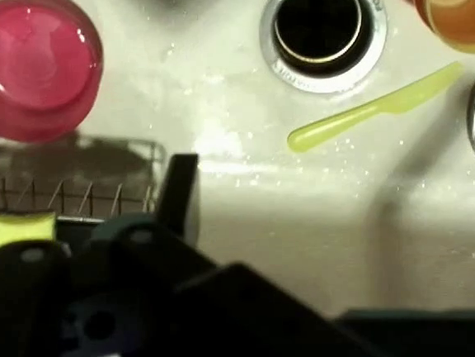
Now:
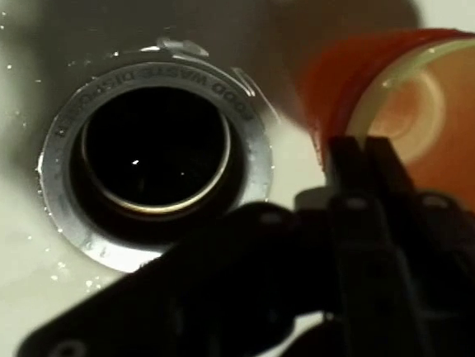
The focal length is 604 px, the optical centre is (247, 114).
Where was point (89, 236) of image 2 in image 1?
[278, 58]
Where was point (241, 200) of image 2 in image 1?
[368, 49]
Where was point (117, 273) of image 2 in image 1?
[287, 82]
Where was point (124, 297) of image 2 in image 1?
on the gripper
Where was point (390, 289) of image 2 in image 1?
on the gripper
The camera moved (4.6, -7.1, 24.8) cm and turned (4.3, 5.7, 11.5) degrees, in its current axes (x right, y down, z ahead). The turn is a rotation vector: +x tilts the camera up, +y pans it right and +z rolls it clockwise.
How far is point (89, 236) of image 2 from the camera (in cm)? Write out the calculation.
Same point in image 1: (278, 58)
Lens distortion: small
Without the rotation = (278, 58) rotated by (-4.3, -5.7, -11.5) degrees = (211, 104)
Shift in y = 104 - 236 = -132 px
Pixels from centre = 104 - 114 = -10 px
Depth = (focal length * move down - pixels from centre * move ahead) / shift = (604 * (-7.1) - (-10) * 24.8) / (-132) = (-4288.4 - (-248)) / (-132) = -4040.4 / (-132) = 30.6 cm
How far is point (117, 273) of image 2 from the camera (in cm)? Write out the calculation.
Same point in image 1: (287, 82)
Lens distortion: small
Without the rotation = (287, 82) rotated by (-4.3, -5.7, -11.5) degrees = (225, 126)
Shift in y = 126 - 273 = -147 px
Pixels from centre = 126 - 114 = 12 px
Depth = (focal length * move down - pixels from centre * move ahead) / shift = (604 * (-7.1) - 12 * 24.8) / (-147) = (-4288.4 - 297.6) / (-147) = -4586 / (-147) = 31.2 cm
